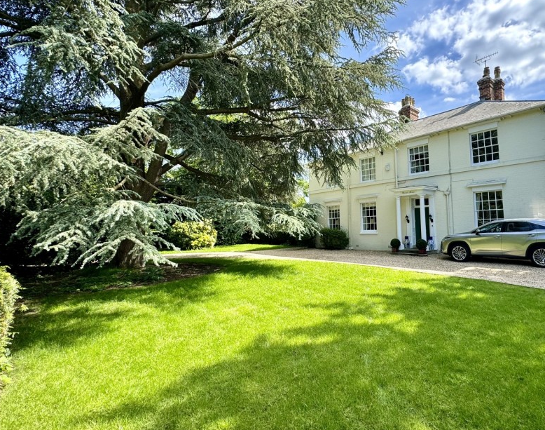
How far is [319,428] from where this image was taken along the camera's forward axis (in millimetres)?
2950

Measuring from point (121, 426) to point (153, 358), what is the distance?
119 cm

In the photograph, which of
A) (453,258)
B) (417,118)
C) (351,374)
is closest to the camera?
(351,374)

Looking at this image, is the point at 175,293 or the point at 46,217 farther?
the point at 175,293

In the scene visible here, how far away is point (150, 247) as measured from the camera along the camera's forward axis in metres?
5.52

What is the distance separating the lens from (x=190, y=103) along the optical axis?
354 inches

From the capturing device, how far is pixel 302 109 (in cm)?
925

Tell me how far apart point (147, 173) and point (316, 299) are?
5870mm

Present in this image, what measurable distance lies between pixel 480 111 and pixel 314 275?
35.6 feet

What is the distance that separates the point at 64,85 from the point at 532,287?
1087cm

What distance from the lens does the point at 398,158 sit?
1554 centimetres

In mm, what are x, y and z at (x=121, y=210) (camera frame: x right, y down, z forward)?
(-2390, -88, 5636)

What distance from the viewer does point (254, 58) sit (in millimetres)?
7447

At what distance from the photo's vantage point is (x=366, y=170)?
17.1 metres

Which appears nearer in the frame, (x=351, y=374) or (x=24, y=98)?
(x=351, y=374)

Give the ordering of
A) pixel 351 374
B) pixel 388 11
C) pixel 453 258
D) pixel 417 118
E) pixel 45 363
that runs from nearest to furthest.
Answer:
1. pixel 351 374
2. pixel 45 363
3. pixel 388 11
4. pixel 453 258
5. pixel 417 118

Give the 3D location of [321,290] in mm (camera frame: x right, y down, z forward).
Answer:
(1049, 1543, 6887)

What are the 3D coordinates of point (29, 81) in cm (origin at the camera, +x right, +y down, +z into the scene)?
(-416, -232, 616)

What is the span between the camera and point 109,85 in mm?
7616

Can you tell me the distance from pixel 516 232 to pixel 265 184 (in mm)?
7845

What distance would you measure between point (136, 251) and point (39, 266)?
704cm

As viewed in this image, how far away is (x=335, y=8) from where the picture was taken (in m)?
6.69

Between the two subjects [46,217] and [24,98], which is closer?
[46,217]
